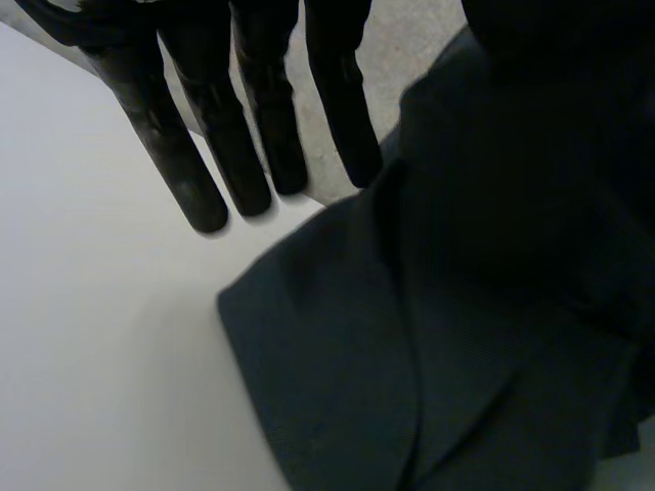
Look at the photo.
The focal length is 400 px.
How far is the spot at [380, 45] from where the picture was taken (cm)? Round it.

about 45 cm

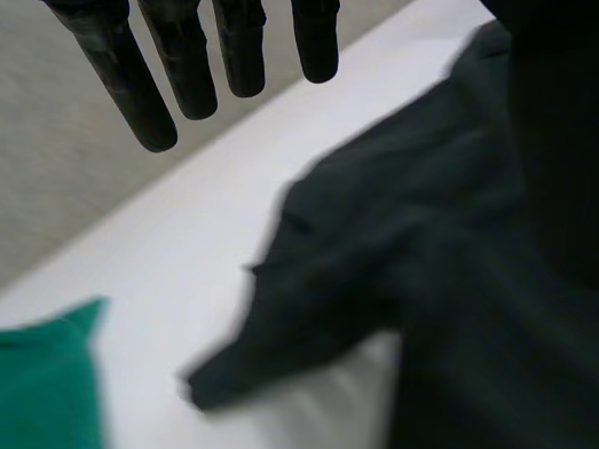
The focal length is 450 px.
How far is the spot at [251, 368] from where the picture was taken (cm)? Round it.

about 28 cm

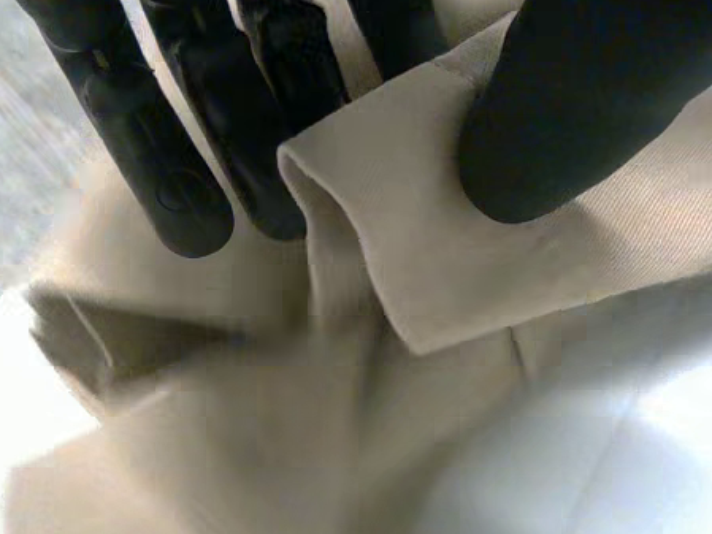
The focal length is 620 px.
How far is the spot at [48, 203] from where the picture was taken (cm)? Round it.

about 56 cm

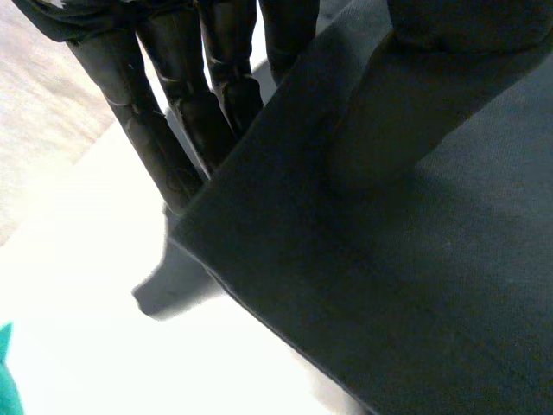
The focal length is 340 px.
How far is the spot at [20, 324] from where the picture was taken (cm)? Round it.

about 37 cm

